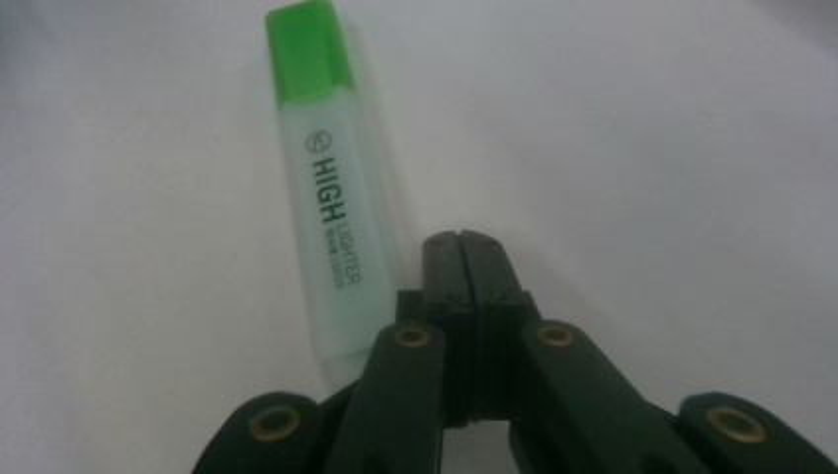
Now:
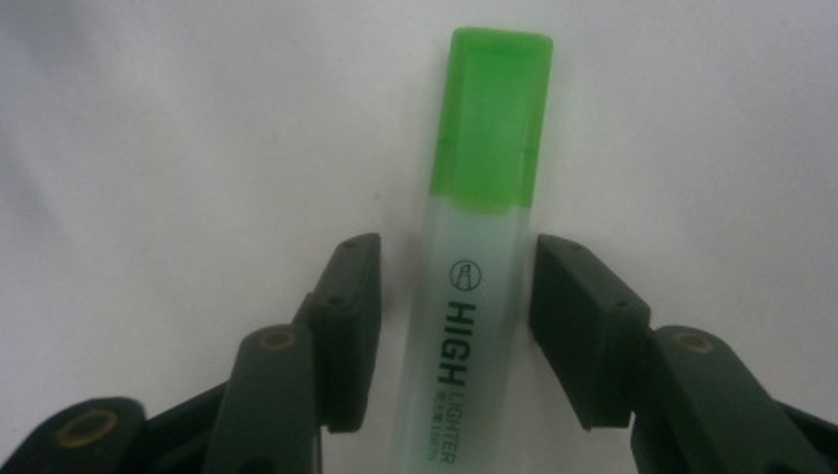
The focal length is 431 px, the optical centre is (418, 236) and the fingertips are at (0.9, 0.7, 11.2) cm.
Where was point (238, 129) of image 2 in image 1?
[118, 106]
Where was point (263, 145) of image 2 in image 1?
[137, 114]
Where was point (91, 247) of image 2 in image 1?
out of view
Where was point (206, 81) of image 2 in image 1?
[98, 78]
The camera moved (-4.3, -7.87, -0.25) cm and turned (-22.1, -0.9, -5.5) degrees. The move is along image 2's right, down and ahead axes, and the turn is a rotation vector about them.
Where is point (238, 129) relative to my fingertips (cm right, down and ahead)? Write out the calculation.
Match in image 1: (118, 106)
Lens distortion: small
Without the rotation = (118, 106) rotated by (22.1, 0.9, 5.5) degrees = (82, -147)
Disparity in y = -147 − 129 = -276 px
Pixels from centre = -147 − 236 = -383 px
Depth = (focal length × move down − pixels from centre × move ahead) / disparity = (431 × (-7.87) − (-383) × (-0.25)) / (-276) = (-3391.97 − 95.75) / (-276) = -3487.72 / (-276) = 12.6 cm
Right of the camera = (x − centre x) × depth / focal length = (238 − 418) × 12.6 / 431 = -5.3 cm
Down from the camera = (y − centre y) × depth / focal length = (129 − 236) × 12.6 / 431 = -3.1 cm
Offset = (right, down, depth) − fingertips = (-5.3, -3.1, 12.6) − (0.9, 0.7, 11.2) = (-6.2, -3.8, 1.4) cm
Between the fingers? no
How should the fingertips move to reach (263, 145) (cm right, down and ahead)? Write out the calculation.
Match in image 1: (137, 114)
Lens distortion: small
Without the rotation = (137, 114) rotated by (22.1, 0.9, 5.5) degrees = (107, -132)
Disparity in y = -132 − 145 = -277 px
Pixels from centre = -132 − 236 = -368 px
Depth = (focal length × move down − pixels from centre × move ahead) / disparity = (431 × (-7.87) − (-368) × (-0.25)) / (-277) = (-3391.97 − 92) / (-277) = -3483.97 / (-277) = 12.6 cm
Right of the camera = (x − centre x) × depth / focal length = (263 − 418) × 12.6 / 431 = -4.5 cm
Down from the camera = (y − centre y) × depth / focal length = (145 − 236) × 12.6 / 431 = -2.7 cm
Offset = (right, down, depth) − fingertips = (-4.5, -2.7, 12.6) − (0.9, 0.7, 11.2) = (-5.4, -3.4, 1.4) cm
Between the fingers? no
